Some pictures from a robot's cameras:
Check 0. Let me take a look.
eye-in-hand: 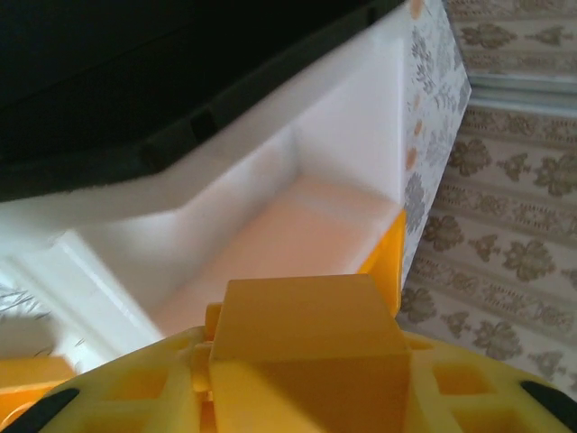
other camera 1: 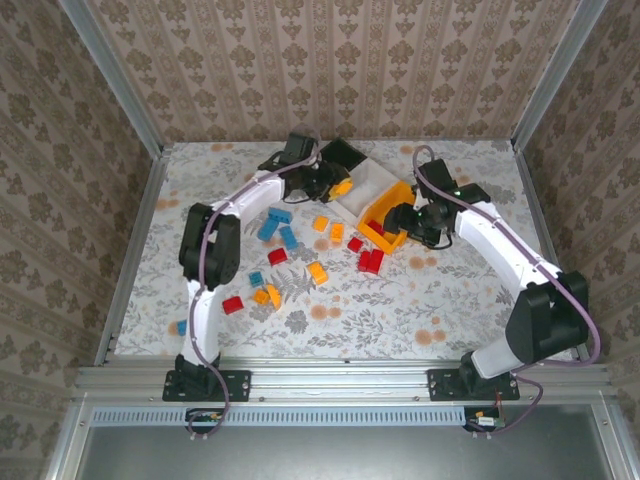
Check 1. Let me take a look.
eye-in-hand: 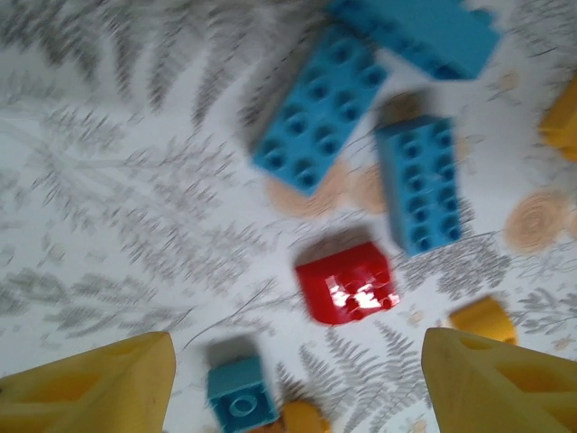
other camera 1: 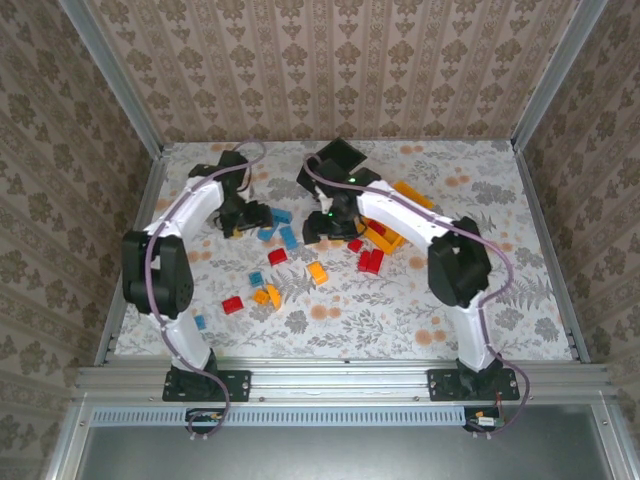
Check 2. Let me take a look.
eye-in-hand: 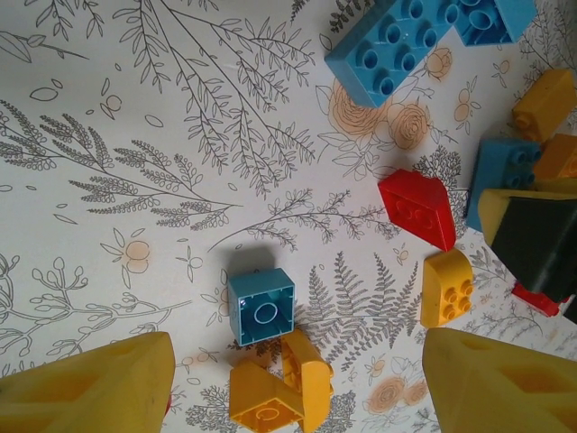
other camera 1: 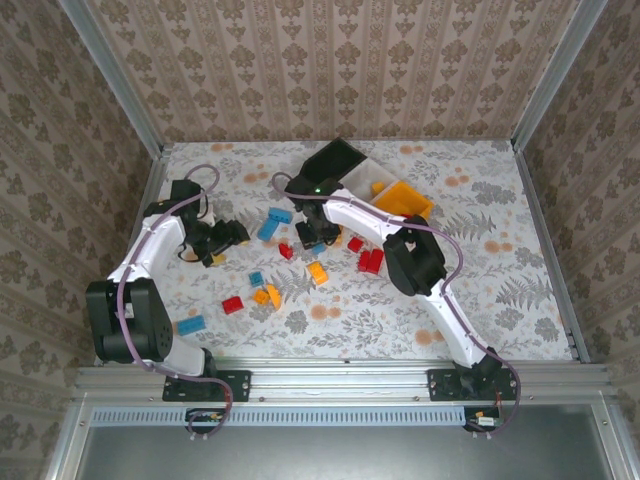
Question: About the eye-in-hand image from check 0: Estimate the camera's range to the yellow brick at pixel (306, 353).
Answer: 6.4 centimeters.

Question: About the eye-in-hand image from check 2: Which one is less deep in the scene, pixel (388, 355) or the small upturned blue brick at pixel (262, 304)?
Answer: The small upturned blue brick at pixel (262, 304).

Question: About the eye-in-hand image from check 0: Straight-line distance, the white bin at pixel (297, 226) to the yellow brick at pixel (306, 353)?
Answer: 16.3 centimeters.

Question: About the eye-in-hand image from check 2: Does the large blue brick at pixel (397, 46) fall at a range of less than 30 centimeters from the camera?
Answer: Yes.

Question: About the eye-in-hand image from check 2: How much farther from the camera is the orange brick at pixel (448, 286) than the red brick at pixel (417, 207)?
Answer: 5.9 centimeters.

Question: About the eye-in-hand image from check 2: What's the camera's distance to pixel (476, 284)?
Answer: 30.5 centimeters.

